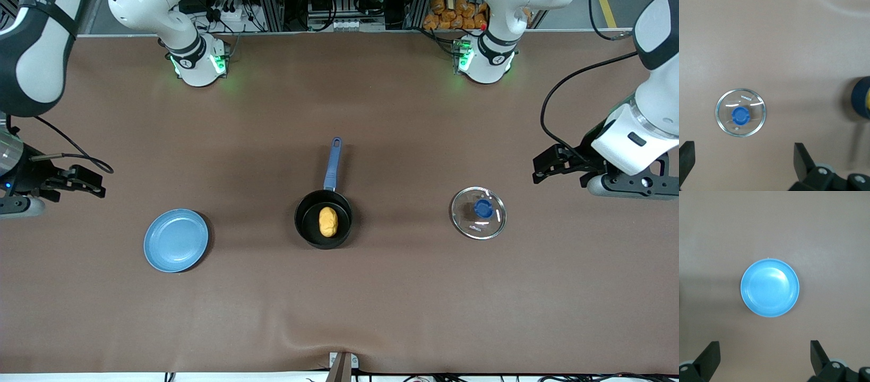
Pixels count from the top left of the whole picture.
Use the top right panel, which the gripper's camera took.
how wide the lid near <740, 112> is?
about 17.4 cm
